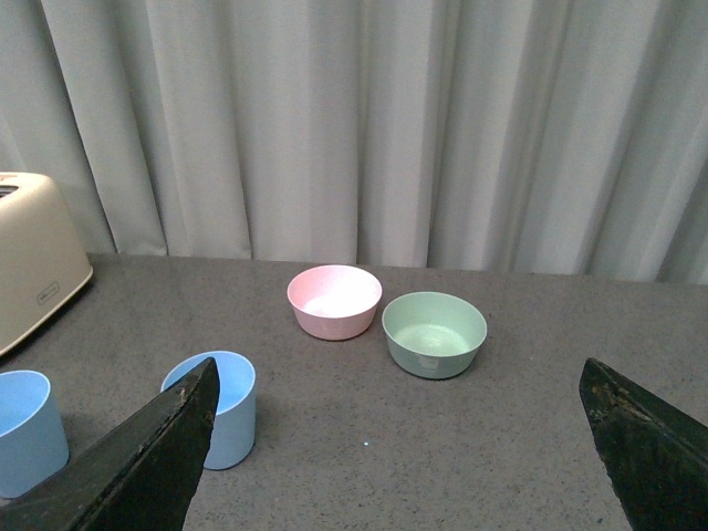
The true width of the pale green round bowl near (436, 331) is 11.4 cm.
The width of the pink round bowl near (333, 299) is 11.3 cm.
